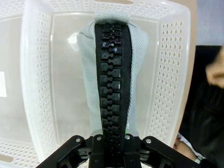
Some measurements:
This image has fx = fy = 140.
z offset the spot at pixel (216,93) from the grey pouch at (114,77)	176 mm
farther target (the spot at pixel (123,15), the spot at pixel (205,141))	the spot at pixel (205,141)
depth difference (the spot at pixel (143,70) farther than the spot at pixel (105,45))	157 mm
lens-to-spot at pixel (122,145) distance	92 mm
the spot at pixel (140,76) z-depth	241 mm
